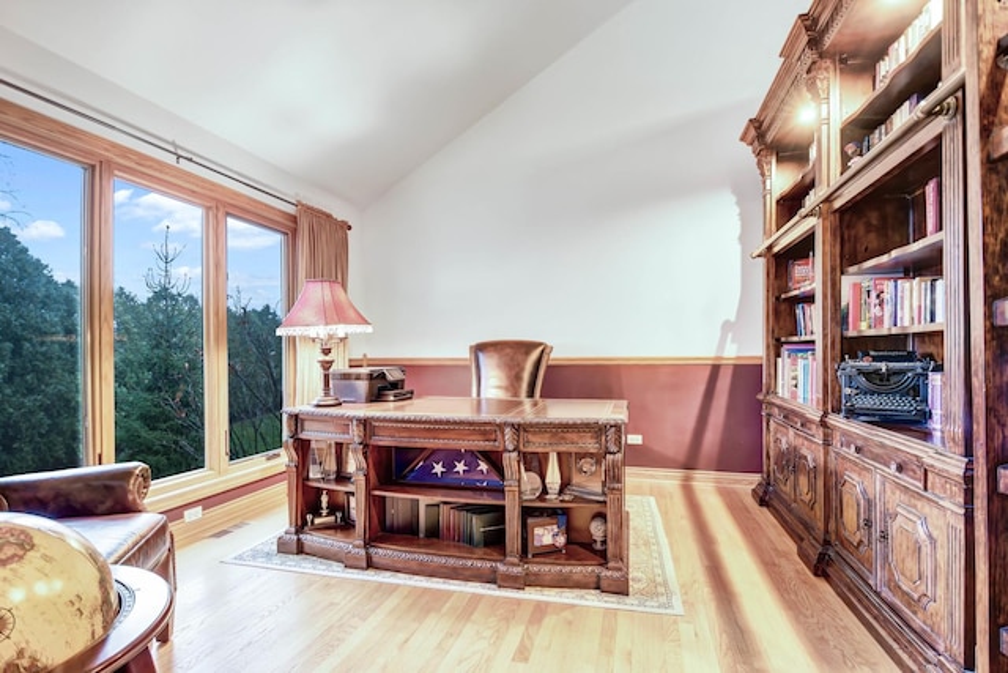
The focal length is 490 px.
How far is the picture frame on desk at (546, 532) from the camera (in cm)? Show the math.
Endpoints: (545, 513), (545, 554)
Actual size ≈ 17.9 cm
Apparent size = 554 − 513 = 41 px
Distance = focal length × actual size ÷ apparent size = 490 × 17.9 ÷ 41 = 213.9 cm
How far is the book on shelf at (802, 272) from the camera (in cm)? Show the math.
Endpoints: (800, 258), (800, 289)
Actual size ≈ 18.6 cm
Apparent size = 289 − 258 = 31 px
Distance = focal length × actual size ÷ apparent size = 490 × 18.6 ÷ 31 = 294.0 cm
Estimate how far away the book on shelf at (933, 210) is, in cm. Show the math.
Endpoints: (932, 179), (933, 234)
Actual size ≈ 19.2 cm
Apparent size = √((933 − 932)² + (234 − 179)²) = 55 px
Distance = focal length × actual size ÷ apparent size = 490 × 19.2 ÷ 55 = 171.1 cm
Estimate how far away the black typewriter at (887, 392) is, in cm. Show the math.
Endpoints: (838, 367), (939, 367)
Actual size ≈ 39.3 cm
Apparent size = 939 − 838 = 101 px
Distance = focal length × actual size ÷ apparent size = 490 × 39.3 ÷ 101 = 190.7 cm
